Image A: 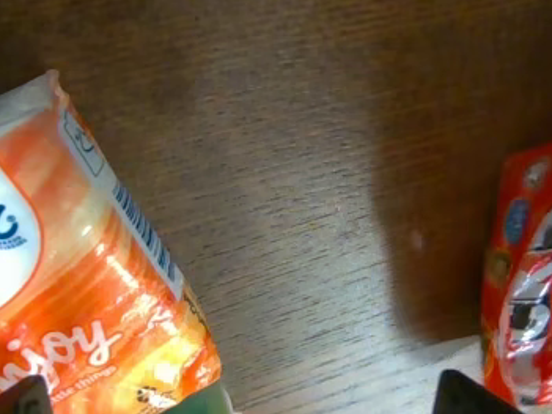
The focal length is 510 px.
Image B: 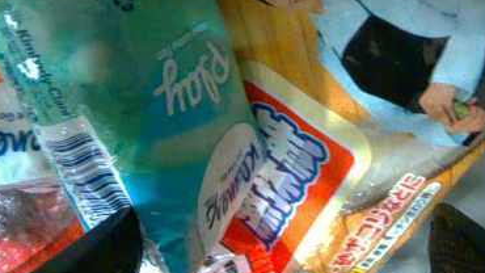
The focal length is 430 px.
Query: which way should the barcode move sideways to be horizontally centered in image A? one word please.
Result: Right.
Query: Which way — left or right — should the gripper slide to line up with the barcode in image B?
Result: Left.
